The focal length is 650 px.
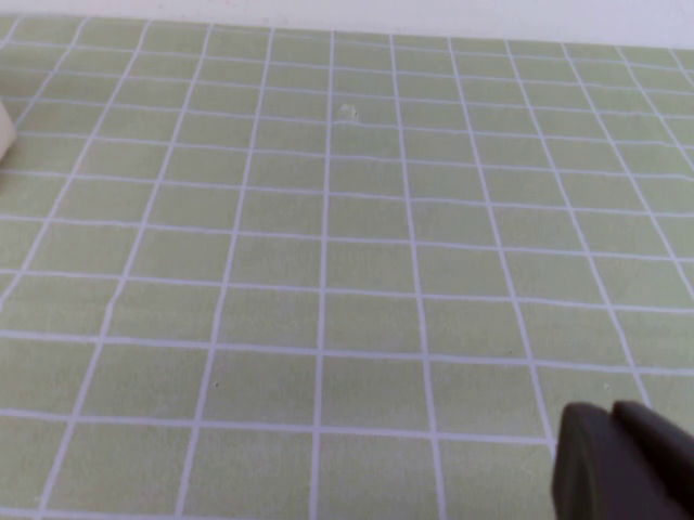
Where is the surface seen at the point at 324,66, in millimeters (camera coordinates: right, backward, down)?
(-10, -480, -147)

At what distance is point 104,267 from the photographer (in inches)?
12.15

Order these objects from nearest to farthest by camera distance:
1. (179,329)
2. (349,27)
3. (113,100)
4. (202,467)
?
1. (202,467)
2. (179,329)
3. (113,100)
4. (349,27)

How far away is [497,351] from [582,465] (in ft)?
0.691

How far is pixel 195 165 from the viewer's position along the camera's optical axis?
37.5cm

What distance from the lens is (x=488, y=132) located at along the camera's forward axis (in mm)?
443

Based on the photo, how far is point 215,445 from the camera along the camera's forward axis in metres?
0.251

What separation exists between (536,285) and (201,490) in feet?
0.647

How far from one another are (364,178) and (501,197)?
0.272 ft

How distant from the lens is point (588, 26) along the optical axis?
0.554 m

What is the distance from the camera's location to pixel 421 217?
368 millimetres

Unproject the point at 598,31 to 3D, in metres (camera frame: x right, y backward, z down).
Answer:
(0.221, -0.558, -0.200)

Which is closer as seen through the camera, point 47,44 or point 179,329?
point 179,329

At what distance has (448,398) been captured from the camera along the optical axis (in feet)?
0.925

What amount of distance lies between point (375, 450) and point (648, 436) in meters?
0.170

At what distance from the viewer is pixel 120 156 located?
1.213ft

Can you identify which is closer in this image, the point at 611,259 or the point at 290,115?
the point at 611,259

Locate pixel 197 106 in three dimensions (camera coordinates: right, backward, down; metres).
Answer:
(-0.089, -0.418, -0.103)

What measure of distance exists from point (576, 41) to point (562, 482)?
0.530 meters

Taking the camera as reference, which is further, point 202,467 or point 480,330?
point 480,330

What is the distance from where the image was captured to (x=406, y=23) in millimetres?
533

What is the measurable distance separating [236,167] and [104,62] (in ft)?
0.456

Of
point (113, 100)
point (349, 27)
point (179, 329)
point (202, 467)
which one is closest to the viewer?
point (202, 467)
